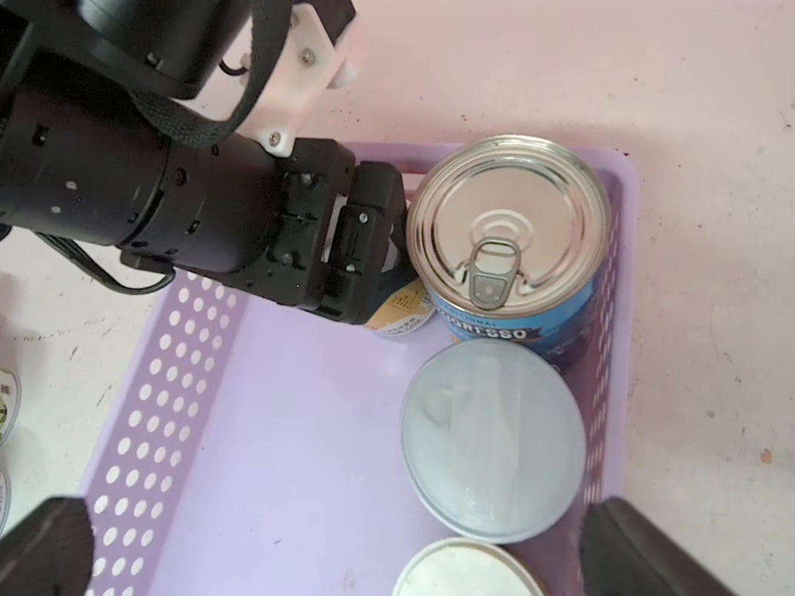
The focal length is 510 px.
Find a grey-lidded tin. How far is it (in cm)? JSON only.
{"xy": [512, 210], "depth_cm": 23.1}
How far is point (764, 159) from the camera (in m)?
0.311
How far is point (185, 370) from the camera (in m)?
0.334
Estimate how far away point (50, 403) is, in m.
0.420
